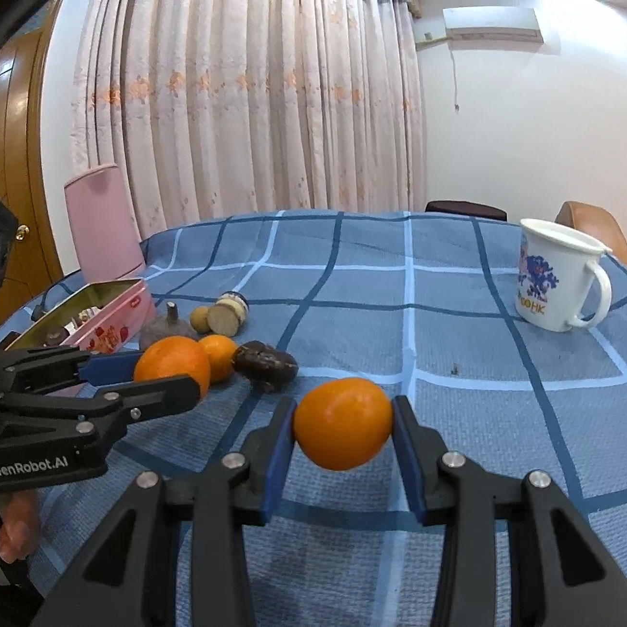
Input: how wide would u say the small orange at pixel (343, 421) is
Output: Approximately 0.038 m.
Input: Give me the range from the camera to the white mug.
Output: Approximately 0.209 m.
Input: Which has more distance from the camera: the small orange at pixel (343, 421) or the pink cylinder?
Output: The pink cylinder.
